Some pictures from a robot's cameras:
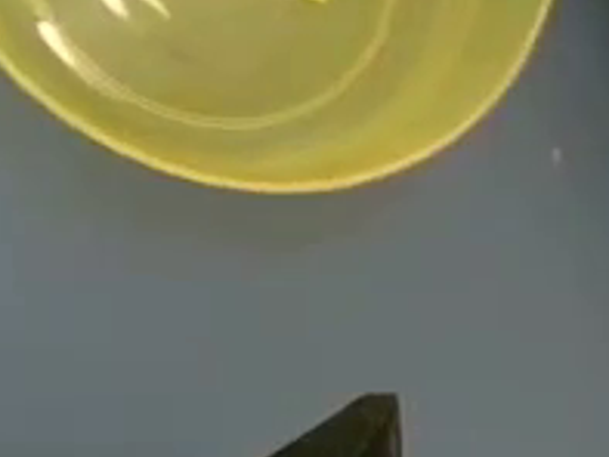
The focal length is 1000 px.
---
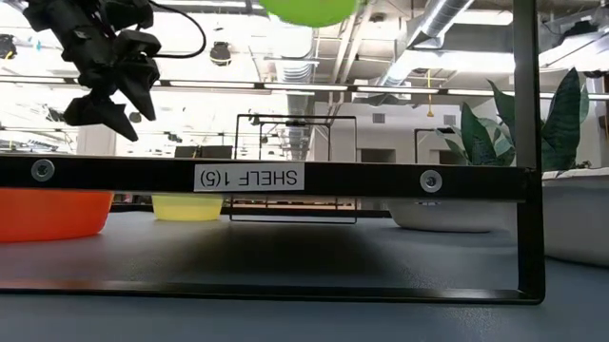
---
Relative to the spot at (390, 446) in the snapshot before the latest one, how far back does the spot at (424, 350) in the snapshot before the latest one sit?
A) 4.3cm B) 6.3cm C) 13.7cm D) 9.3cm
C) 13.7cm
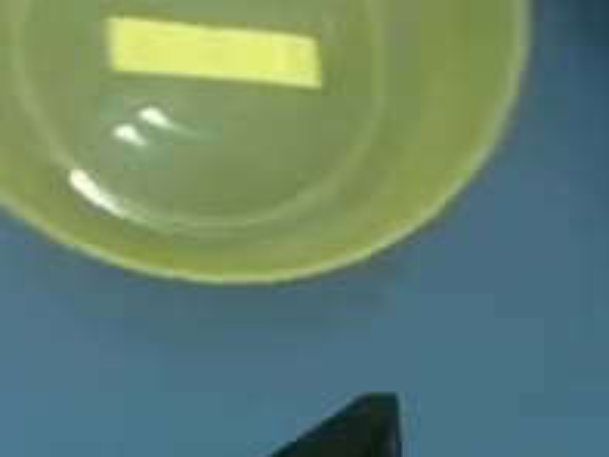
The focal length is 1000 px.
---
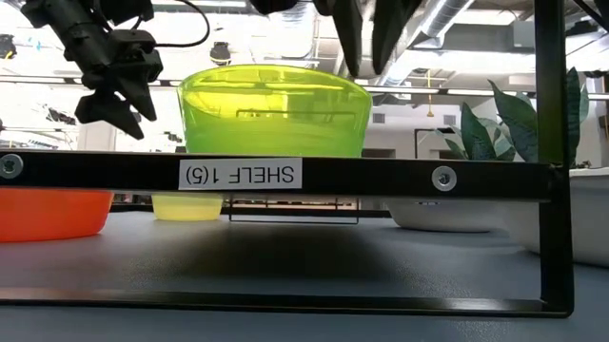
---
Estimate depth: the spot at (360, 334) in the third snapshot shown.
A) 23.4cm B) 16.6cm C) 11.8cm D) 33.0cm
A) 23.4cm
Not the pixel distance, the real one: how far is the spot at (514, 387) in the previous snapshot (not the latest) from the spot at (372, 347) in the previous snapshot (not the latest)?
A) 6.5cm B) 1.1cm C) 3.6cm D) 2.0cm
C) 3.6cm
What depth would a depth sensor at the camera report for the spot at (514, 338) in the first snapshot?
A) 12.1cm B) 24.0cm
B) 24.0cm
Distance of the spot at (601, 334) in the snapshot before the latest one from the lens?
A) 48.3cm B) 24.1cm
B) 24.1cm
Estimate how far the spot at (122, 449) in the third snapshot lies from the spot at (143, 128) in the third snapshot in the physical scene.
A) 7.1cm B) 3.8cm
A) 7.1cm
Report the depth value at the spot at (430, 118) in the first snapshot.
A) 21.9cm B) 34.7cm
A) 21.9cm
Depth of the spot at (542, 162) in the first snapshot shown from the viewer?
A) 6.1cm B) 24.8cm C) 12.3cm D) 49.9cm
B) 24.8cm
